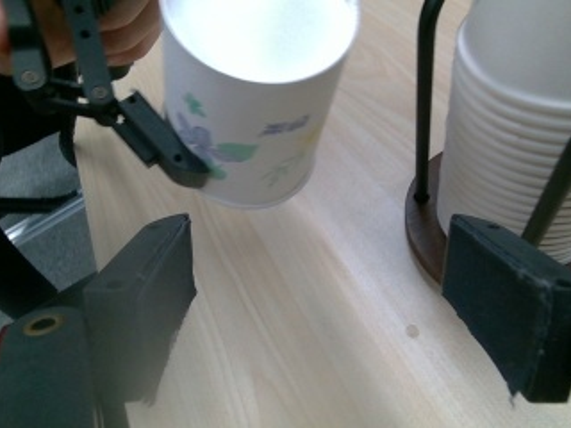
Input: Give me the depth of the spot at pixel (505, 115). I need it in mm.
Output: In this image, the depth of the spot at pixel (505, 115) is roughly 122 millimetres.
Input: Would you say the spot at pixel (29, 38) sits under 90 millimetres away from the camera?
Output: no
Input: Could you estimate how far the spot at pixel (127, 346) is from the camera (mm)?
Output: From where the picture was taken, the spot at pixel (127, 346) is about 61 millimetres away.
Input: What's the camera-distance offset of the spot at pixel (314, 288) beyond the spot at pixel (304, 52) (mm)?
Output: The spot at pixel (314, 288) is more remote from the camera than the spot at pixel (304, 52) by 114 millimetres.
